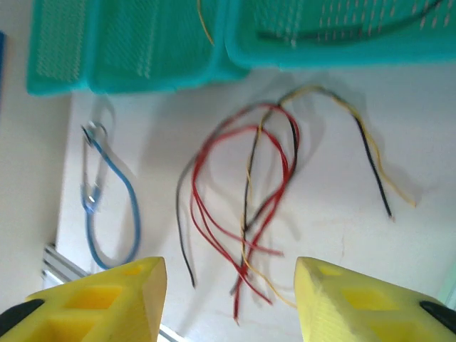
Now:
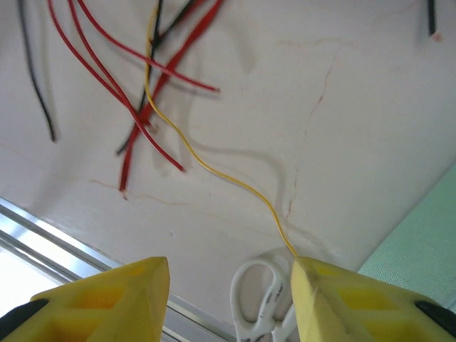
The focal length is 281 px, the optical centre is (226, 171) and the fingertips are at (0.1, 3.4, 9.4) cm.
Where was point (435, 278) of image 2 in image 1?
out of view
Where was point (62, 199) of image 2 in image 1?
[198, 324]
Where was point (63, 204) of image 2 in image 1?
[199, 328]
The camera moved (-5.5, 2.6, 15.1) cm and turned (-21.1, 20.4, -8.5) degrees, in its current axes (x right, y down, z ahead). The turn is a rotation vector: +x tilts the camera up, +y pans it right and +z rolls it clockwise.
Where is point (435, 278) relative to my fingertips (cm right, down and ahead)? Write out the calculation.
Same point in image 1: out of view, so can't triangulate
Depth by eye ≈ 11.7 cm
Right of the camera = (x - centre x) · depth / focal length = (435 - 226) · 11.7 / 281 = 8.7 cm
Down from the camera = (y - centre y) · depth / focal length = (278 - 171) · 11.7 / 281 = 4.5 cm
From the fingertips = (right, down, depth) - fingertips = (8.7, 4.5, 11.7) - (0.1, 3.4, 9.4) = (8.6, 1.1, 2.3) cm
Between the fingers? no
